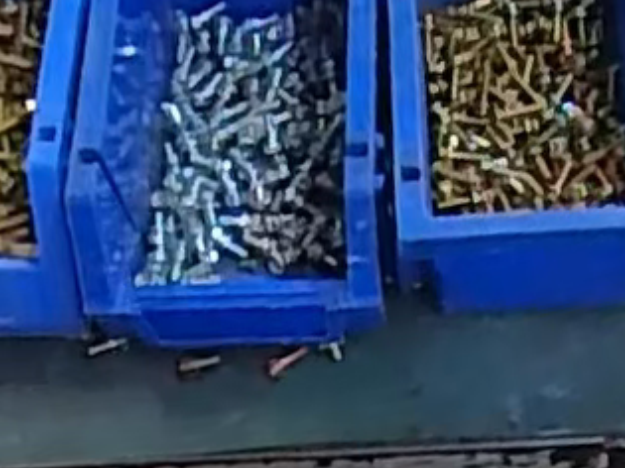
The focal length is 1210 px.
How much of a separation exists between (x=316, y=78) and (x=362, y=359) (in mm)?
121

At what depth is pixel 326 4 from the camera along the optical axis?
514 mm

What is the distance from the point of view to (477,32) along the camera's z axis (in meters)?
0.49

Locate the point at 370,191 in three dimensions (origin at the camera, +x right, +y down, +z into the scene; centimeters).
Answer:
(1.9, -1.4, 40.2)

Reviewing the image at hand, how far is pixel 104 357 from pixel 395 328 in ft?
0.35

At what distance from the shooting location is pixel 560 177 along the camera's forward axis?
44.9cm

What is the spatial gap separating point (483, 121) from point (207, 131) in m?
0.11

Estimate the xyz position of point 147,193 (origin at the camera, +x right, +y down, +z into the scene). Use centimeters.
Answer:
(-6.2, -1.5, 47.6)

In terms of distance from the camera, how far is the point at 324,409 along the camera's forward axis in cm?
44.0

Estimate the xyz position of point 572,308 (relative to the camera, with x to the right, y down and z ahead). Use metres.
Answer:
(0.096, 0.027, 0.441)

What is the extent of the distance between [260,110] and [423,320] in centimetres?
11.2

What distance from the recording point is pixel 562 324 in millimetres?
443

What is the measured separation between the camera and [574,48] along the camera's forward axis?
47.6 cm

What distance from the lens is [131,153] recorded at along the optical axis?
489 mm

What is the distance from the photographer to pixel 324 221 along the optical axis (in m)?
0.47

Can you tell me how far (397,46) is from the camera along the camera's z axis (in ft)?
1.38

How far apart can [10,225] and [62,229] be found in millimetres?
35
